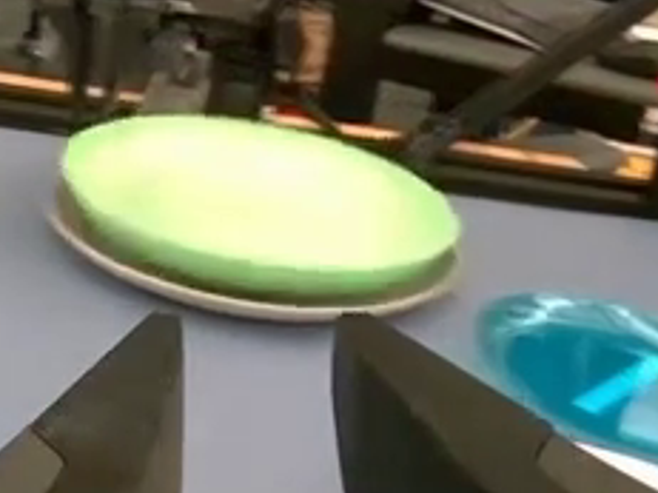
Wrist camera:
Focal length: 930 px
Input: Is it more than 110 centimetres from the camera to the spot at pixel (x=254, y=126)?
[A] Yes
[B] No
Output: [B] No
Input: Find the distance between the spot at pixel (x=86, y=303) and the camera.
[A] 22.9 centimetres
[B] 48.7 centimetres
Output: [B] 48.7 centimetres
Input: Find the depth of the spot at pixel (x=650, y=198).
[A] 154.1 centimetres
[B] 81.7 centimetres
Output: [B] 81.7 centimetres
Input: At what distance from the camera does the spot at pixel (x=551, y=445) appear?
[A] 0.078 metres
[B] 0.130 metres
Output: [A] 0.078 metres
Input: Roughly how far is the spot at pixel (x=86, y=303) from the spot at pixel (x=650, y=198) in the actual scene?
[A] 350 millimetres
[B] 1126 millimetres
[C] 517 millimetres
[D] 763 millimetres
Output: [C] 517 millimetres
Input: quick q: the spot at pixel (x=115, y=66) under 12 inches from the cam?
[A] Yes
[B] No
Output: [B] No
